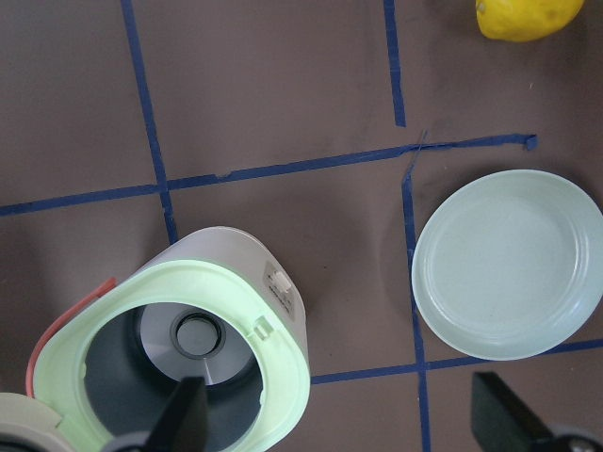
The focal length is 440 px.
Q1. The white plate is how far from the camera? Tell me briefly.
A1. About 45.1 centimeters.

